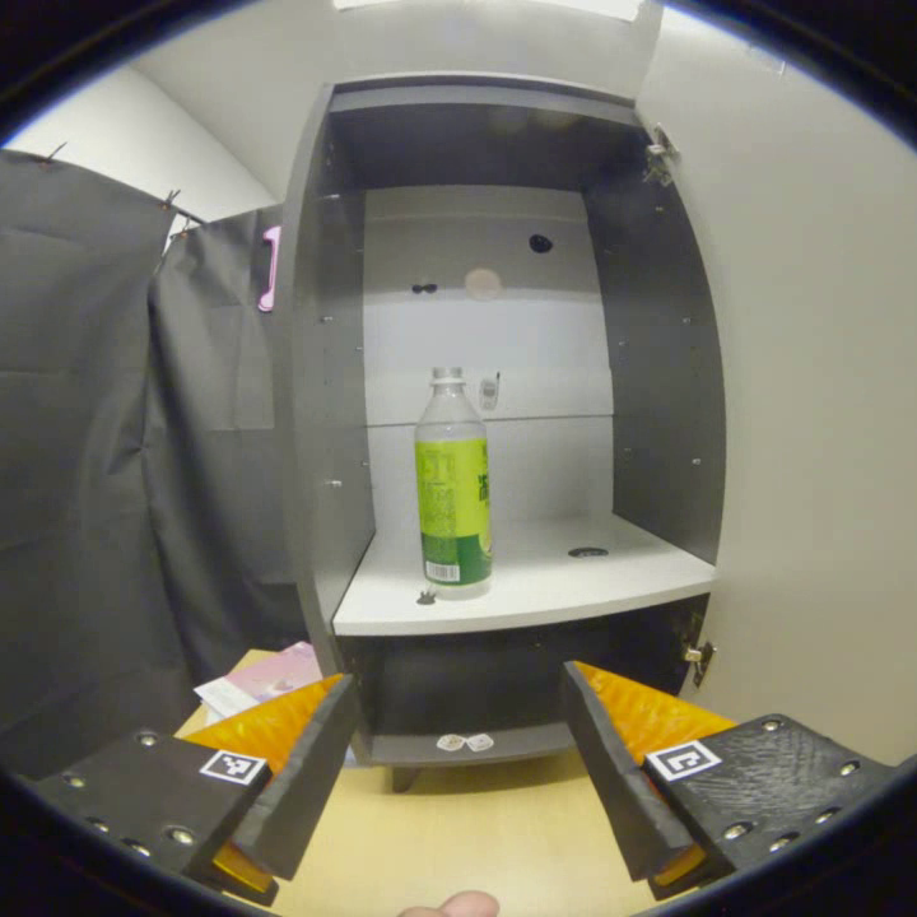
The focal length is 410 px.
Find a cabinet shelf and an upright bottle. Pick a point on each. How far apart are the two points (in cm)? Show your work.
Cabinet shelf: at (548, 592), depth ~ 35.1 cm
Upright bottle: at (452, 490), depth ~ 32.9 cm
Offset in the image plane ~ 14.1 cm
Depth offset = 35.1 - 32.9 = 2.2 cm
Straight-line distance = sqrt(offset in the image plane**2 + depth offset**2) = sqrt(14.1**2 + 2.2**2) = 14.3 cm
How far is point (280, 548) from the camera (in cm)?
91.3
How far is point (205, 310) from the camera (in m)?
0.915
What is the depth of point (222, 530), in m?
0.902
